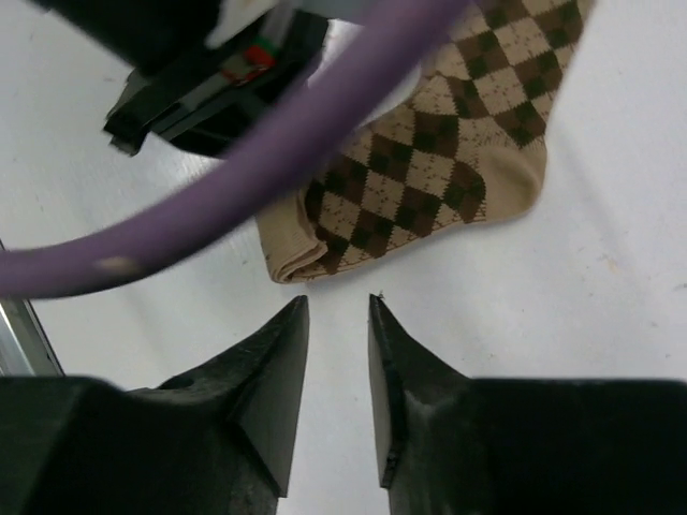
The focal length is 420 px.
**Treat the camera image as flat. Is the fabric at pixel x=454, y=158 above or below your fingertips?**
In the camera image, the fabric at pixel x=454, y=158 is above the fingertips.

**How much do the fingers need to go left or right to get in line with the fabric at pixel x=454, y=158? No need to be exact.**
The left-right offset of the fabric at pixel x=454, y=158 with respect to the end effector is 7 centimetres right.

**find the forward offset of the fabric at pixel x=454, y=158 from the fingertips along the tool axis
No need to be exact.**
Measured along the approach axis, the fingertips are short of the fabric at pixel x=454, y=158 by 12 centimetres.

